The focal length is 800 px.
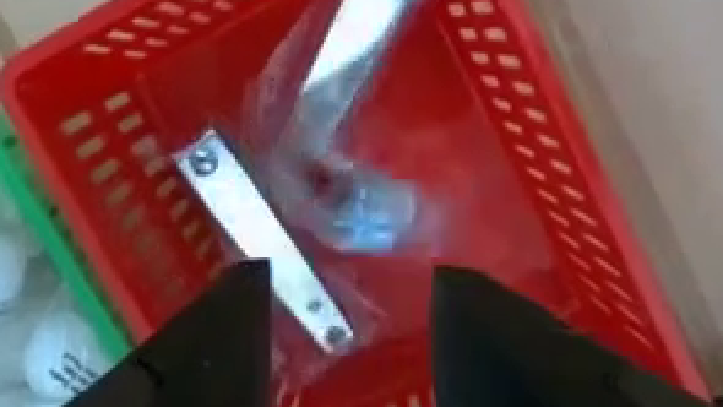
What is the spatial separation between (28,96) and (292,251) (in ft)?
0.277

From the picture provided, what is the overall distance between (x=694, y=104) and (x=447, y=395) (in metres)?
0.162

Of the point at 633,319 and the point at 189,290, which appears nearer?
the point at 633,319

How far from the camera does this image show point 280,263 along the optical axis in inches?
8.88

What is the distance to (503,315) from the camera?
89mm

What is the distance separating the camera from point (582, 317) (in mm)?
237

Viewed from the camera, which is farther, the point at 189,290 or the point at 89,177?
the point at 189,290

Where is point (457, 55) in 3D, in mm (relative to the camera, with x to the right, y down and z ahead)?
(26, -42, 225)

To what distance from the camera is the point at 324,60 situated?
0.197m

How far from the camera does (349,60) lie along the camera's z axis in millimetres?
197

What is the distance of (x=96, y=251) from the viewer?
7.22 inches

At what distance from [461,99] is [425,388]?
3.41 inches

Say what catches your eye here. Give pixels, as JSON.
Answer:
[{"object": "red basket", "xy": [545, 199]}]

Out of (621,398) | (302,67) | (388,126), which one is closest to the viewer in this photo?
(621,398)

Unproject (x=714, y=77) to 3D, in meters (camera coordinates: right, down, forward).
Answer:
(0.096, -0.035, 0.228)

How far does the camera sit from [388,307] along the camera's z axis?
24.6 centimetres

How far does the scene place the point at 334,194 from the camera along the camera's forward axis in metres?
0.234

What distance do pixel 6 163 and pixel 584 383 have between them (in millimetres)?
148
